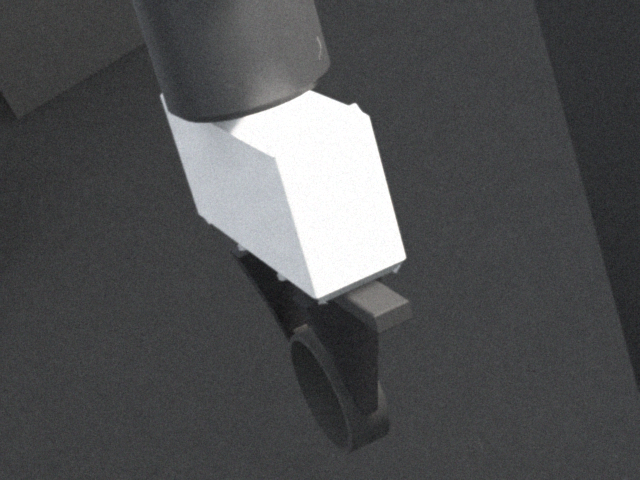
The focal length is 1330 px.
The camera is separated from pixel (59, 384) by 208cm.
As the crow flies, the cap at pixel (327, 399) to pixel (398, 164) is 176cm.
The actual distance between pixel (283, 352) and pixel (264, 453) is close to 19cm.
